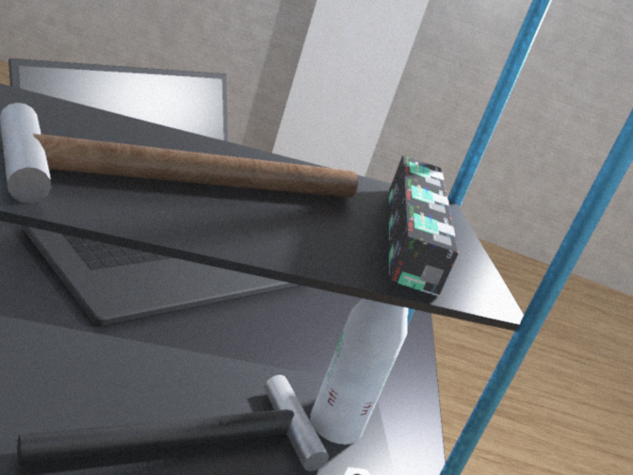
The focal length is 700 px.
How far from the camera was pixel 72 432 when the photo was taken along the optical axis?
60.6 centimetres

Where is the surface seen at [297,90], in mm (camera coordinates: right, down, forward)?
(-69, -526, 2481)

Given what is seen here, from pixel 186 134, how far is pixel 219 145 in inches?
1.26

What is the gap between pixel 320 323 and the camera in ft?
3.054

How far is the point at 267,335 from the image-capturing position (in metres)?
0.872

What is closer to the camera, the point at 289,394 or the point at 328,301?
the point at 289,394

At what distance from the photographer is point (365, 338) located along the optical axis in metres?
0.674

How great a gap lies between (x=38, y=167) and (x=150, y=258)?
46.8 centimetres

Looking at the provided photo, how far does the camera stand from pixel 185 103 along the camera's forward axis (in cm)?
106.3

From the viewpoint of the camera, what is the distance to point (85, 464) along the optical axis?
2.010ft

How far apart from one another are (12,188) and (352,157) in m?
2.154

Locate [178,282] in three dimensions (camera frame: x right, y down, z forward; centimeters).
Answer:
(-17.7, 5.7, 89.4)

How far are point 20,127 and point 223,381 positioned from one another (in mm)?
369

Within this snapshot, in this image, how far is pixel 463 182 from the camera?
707mm

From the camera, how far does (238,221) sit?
536 millimetres

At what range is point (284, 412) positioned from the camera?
70.9 cm

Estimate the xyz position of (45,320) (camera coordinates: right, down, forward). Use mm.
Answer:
(-299, 92, 772)

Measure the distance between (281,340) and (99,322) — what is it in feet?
0.722

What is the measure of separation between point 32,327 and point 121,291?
0.120 meters
